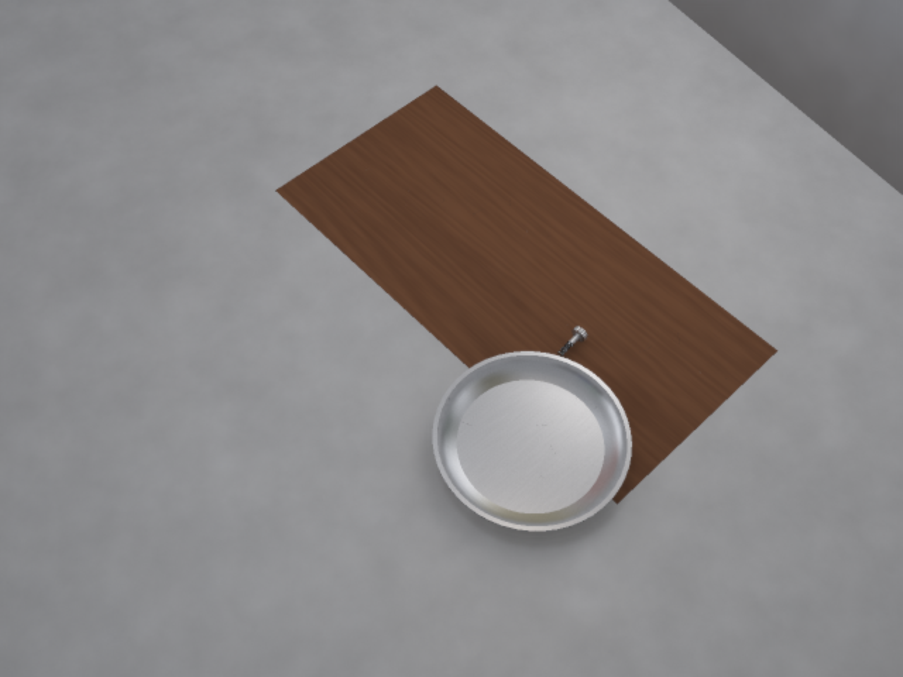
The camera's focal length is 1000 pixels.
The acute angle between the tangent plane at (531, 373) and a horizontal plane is 25°.
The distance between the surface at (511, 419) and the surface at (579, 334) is 102 mm.
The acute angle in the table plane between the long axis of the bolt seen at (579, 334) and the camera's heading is 40°.
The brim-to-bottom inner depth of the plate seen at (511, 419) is 14 mm.
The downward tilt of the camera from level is 58°.
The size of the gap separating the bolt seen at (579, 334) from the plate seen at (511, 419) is 10 mm.
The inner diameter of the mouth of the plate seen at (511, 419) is 155 mm.
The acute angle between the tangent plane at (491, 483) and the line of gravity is 90°.
